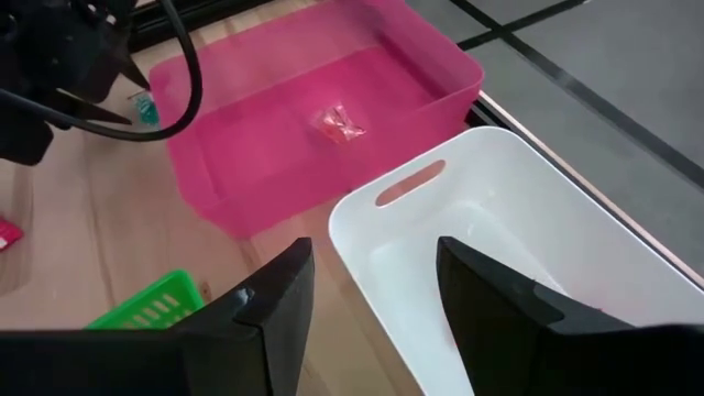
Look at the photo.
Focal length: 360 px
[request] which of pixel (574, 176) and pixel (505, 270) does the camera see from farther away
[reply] Pixel (574, 176)
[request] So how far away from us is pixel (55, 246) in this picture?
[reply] Approximately 31.5 centimeters
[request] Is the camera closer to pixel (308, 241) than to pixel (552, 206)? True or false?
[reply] True
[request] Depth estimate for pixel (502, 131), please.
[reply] Approximately 23.2 centimeters
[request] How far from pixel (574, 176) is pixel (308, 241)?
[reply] Approximately 27.1 centimeters
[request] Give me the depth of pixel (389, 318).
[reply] Approximately 25.4 centimeters
